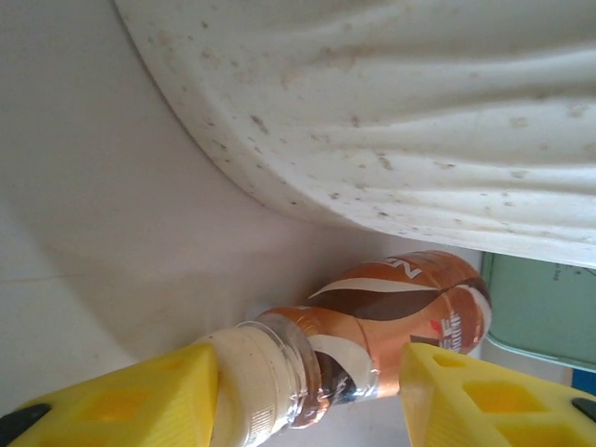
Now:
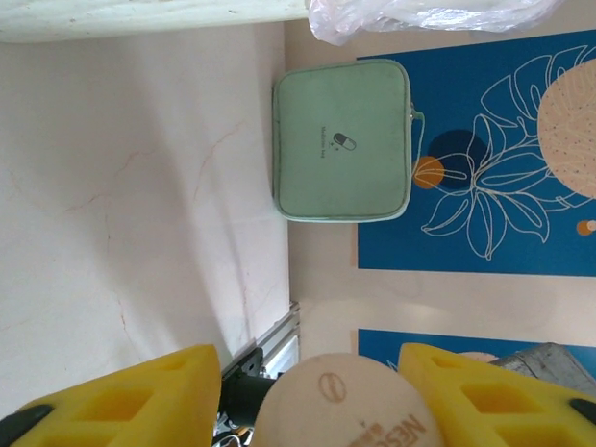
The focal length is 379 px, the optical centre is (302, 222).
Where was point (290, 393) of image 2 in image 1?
moved
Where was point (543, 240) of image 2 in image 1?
out of view
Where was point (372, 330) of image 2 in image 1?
out of view
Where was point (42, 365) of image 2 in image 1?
out of view
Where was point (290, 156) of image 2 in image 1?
[507, 269]
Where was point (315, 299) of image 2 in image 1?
hidden
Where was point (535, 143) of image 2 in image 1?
out of view
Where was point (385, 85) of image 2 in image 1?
out of view
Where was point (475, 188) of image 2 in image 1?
out of view
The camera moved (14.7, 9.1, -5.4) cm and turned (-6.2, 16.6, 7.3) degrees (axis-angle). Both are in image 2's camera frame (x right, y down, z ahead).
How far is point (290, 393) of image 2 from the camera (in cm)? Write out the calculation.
Match in image 1: it moved, so can't triangulate
Depth by eye ≈ 6.5 cm
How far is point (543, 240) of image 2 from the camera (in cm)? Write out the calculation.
Match in image 1: out of view, so can't triangulate
Depth by eye ≈ 66.5 cm
